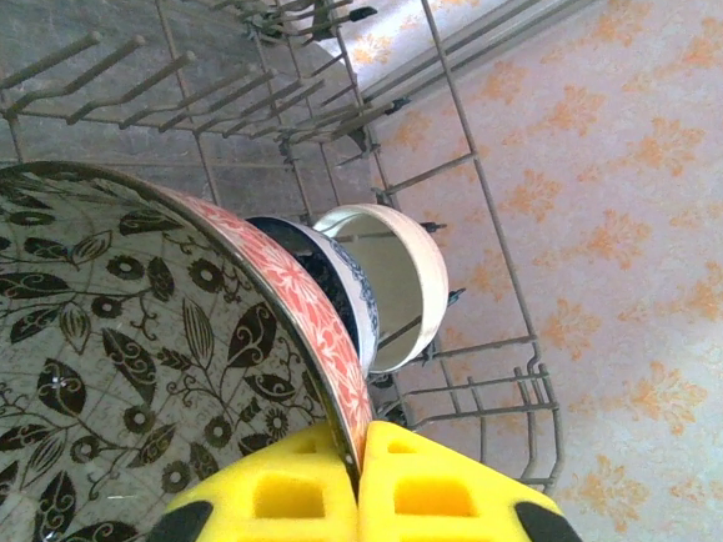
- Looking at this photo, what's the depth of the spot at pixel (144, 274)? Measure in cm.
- 13.3 centimeters
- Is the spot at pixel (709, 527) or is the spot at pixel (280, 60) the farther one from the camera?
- the spot at pixel (280, 60)
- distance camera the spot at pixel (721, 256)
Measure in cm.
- 39.9 centimeters
